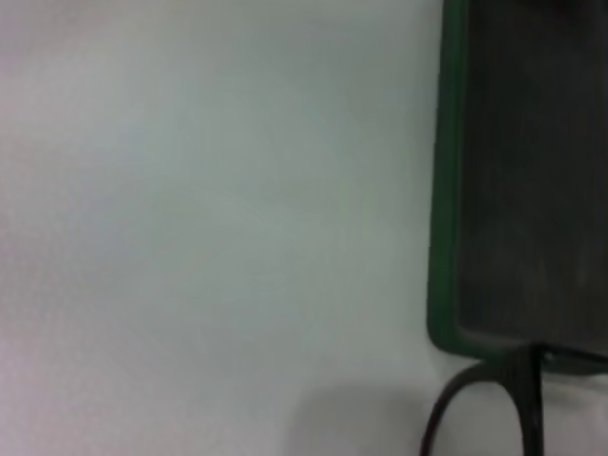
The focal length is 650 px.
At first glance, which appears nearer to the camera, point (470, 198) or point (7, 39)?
point (7, 39)

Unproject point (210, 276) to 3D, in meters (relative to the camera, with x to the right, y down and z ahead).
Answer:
(-0.028, 0.015, 0.195)

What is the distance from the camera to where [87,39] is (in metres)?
0.20

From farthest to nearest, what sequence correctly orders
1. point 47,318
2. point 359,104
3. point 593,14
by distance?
1. point 593,14
2. point 359,104
3. point 47,318

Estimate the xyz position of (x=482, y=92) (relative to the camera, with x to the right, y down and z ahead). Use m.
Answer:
(0.069, -0.052, 0.253)

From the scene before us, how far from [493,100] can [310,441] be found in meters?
0.15

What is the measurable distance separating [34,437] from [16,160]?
75 mm

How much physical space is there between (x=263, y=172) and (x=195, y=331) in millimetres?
56

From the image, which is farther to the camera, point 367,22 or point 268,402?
point 367,22

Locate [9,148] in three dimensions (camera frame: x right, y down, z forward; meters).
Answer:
(-0.083, -0.022, 0.187)

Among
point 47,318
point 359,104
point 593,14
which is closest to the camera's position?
point 47,318

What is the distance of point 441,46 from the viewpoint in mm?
253

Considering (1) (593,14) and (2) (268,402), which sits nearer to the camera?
(2) (268,402)

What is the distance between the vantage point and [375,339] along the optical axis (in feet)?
0.68

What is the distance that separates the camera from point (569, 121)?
0.26m

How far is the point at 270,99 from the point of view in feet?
0.72

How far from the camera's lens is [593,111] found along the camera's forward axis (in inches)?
10.62

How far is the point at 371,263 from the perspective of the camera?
0.21 meters

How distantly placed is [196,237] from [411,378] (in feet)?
0.27

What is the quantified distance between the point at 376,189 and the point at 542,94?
0.09 m

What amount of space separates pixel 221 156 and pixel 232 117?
1.4 cm

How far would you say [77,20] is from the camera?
0.672 ft

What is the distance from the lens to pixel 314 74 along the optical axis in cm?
22.8
